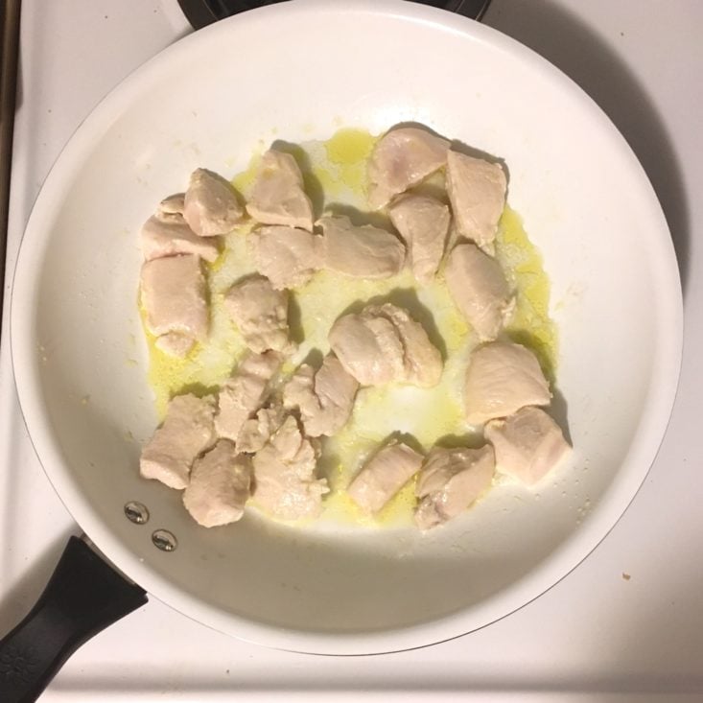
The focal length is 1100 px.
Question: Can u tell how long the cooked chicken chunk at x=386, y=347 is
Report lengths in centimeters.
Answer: Looks like 5.0 centimeters.

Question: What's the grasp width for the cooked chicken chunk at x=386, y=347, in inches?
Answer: Around 1.4 inches across.

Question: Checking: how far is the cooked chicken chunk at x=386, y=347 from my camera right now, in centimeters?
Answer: Depth: 47.1 centimeters.

